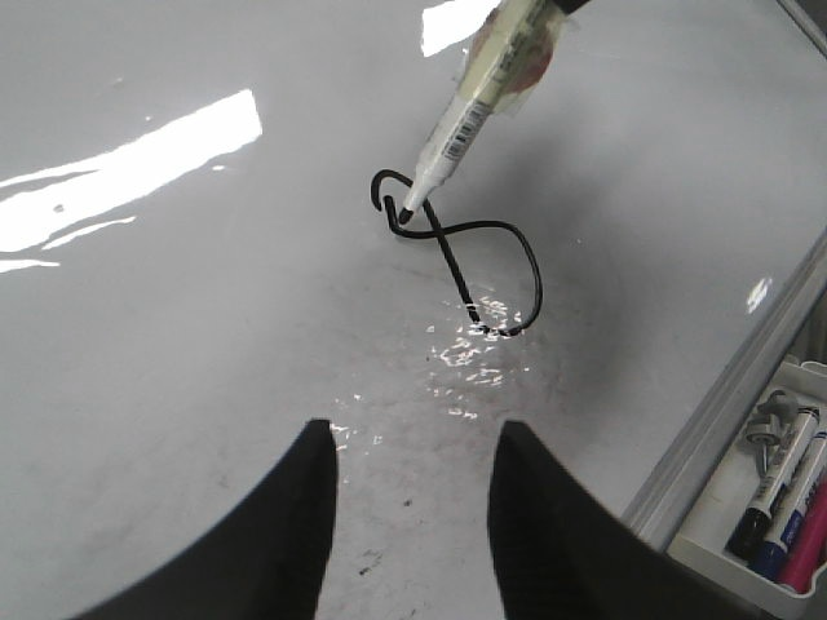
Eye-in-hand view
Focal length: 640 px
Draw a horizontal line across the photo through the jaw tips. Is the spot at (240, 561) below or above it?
Below.

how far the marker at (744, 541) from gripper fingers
15.3 inches.

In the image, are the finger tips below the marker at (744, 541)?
No.

